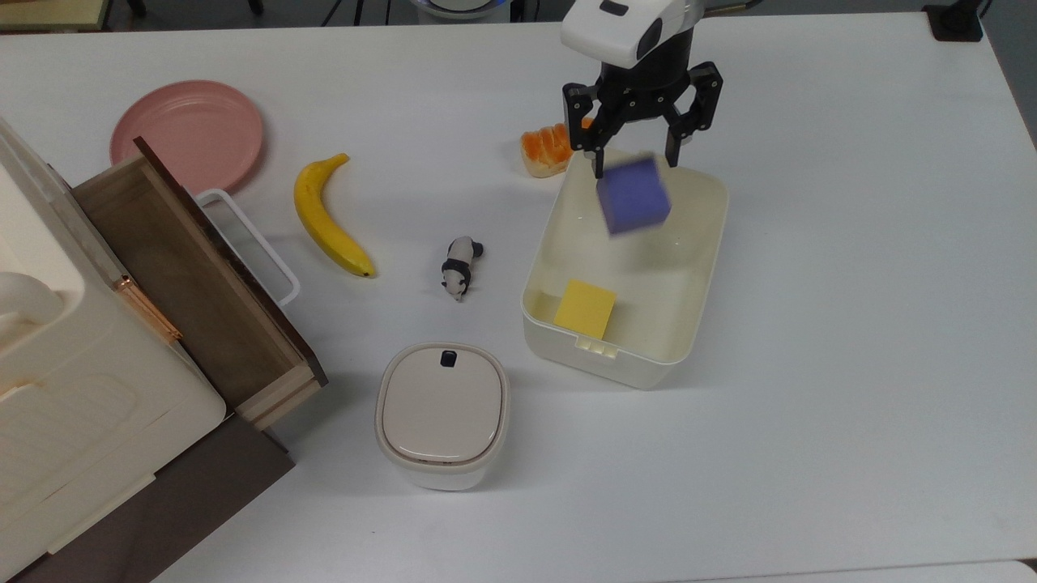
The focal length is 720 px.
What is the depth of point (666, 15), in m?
0.534
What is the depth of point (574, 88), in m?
0.643
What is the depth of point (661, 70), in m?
0.594
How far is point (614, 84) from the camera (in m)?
0.630
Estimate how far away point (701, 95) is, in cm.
66.2
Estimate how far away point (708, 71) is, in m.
0.648
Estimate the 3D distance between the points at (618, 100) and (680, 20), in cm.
10.8
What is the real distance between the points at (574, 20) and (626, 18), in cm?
3.9
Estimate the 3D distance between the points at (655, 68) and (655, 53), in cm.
1.5
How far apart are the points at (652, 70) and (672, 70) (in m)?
0.018
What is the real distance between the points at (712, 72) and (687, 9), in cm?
11.2
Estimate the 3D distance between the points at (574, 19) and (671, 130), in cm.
20.2
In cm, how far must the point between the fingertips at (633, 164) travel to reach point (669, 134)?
4.6
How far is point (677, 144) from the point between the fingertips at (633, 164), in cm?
4.9
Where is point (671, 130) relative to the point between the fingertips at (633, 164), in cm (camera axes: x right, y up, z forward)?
3.2, 2.9, -2.5
